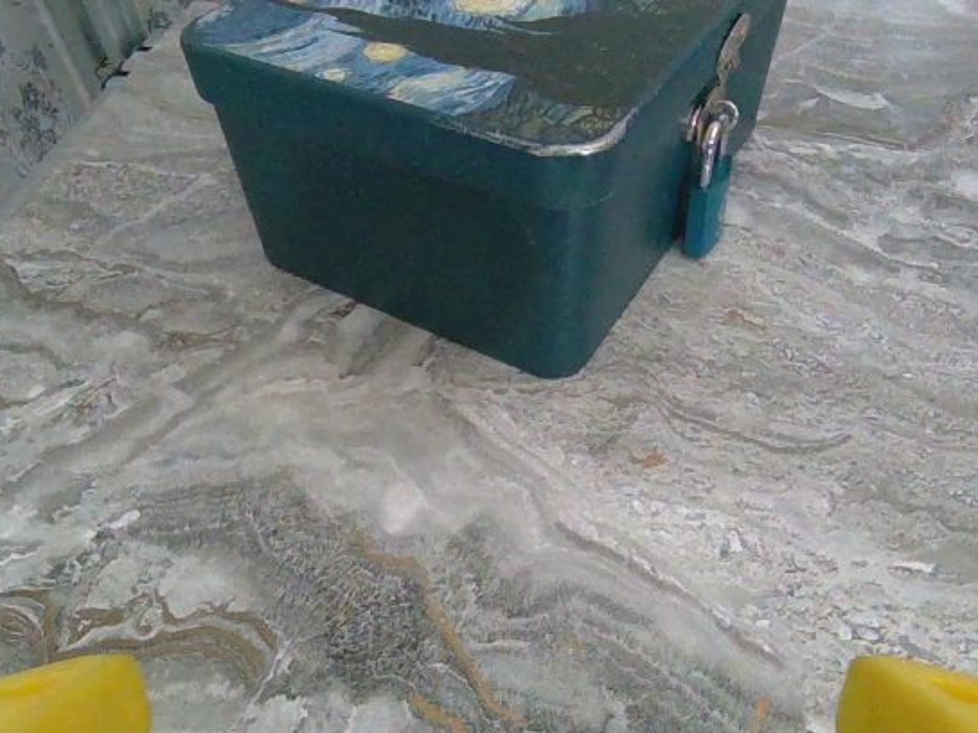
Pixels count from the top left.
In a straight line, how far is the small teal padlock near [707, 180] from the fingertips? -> 17.5 cm
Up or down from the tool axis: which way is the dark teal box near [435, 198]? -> up
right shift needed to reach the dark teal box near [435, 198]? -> no
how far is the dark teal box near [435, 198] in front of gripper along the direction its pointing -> 11.3 cm
